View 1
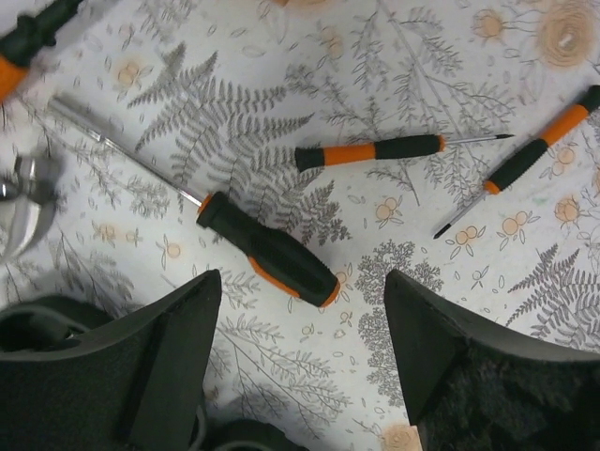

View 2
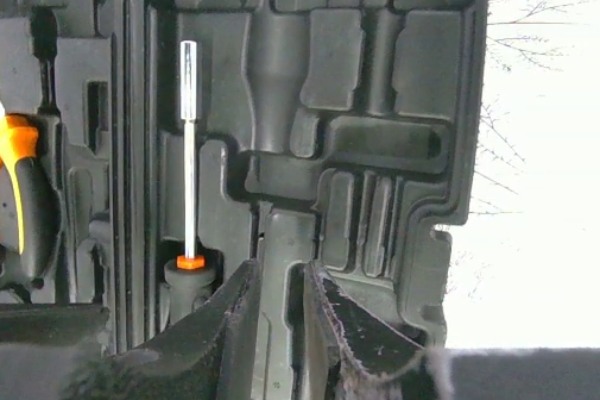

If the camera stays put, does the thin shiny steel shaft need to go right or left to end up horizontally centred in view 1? Right.
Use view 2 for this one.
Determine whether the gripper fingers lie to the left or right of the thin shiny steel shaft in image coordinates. Right.
